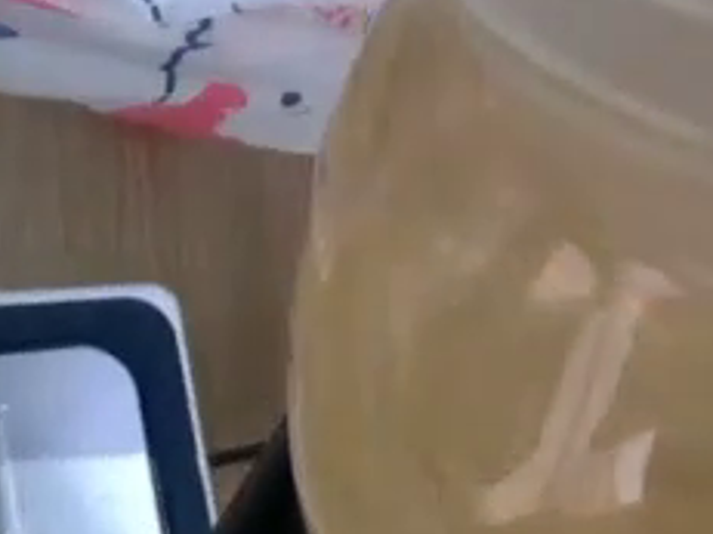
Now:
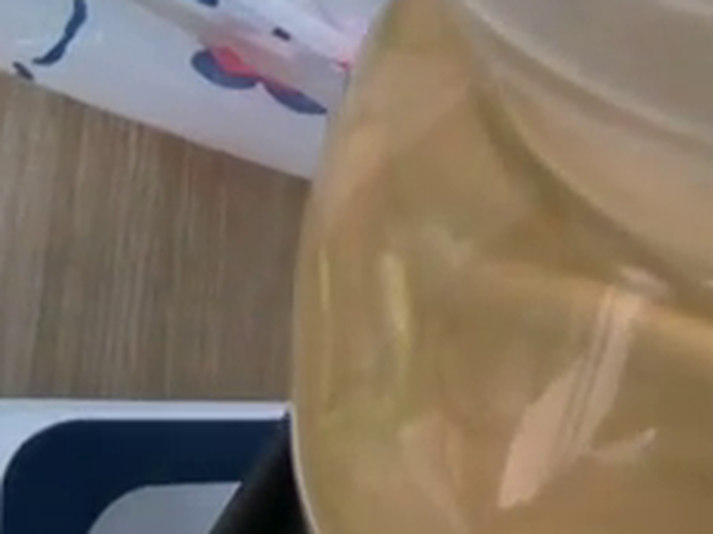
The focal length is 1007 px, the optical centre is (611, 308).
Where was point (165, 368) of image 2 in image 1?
out of view
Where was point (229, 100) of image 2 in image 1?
out of view
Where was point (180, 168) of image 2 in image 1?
out of view
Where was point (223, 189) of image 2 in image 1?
out of view
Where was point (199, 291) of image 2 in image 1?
out of view
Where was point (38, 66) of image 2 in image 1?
out of view
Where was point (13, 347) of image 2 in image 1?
out of view
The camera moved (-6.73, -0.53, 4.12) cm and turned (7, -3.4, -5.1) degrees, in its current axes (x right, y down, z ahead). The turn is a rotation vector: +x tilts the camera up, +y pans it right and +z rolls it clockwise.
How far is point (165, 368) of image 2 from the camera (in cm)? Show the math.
Match in image 1: out of view, so can't triangulate
Estimated depth ≈ 24.1 cm
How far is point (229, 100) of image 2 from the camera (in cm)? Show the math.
Match in image 1: out of view, so can't triangulate
Estimated depth ≈ 22.3 cm
